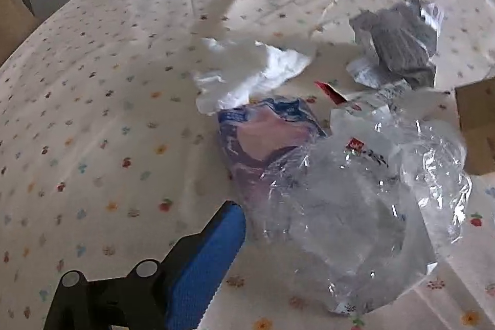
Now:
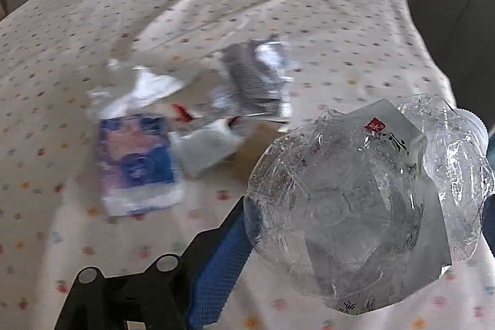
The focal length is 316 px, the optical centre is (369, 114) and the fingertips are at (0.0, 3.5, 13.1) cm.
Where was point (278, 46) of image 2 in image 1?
[437, 10]
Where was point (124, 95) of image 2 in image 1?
[250, 76]
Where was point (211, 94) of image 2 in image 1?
[351, 69]
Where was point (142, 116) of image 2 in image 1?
[273, 101]
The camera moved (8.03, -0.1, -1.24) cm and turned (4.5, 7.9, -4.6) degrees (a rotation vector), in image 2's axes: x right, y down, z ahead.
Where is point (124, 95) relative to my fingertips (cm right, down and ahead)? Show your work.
In image 1: (250, 76)
Lens distortion: too large to triangulate
Estimated depth: about 16.4 cm
Right of the camera: about -16.4 cm
Down from the camera: about -1.3 cm
Offset = (right, down, depth) - fingertips = (-16.4, -1.3, 16.4) - (0.0, 3.5, 13.1) = (-16.4, -4.8, 3.3) cm
Between the fingers? no
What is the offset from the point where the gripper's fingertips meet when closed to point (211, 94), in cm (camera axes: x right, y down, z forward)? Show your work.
In image 1: (351, 69)
Lens distortion: too large to triangulate
Estimated depth: about 21.5 cm
Right of the camera: about -11.8 cm
Down from the camera: about -1.5 cm
Offset = (right, down, depth) - fingertips = (-11.8, -1.5, 21.5) - (0.0, 3.5, 13.1) = (-11.8, -5.0, 8.4) cm
Between the fingers? no
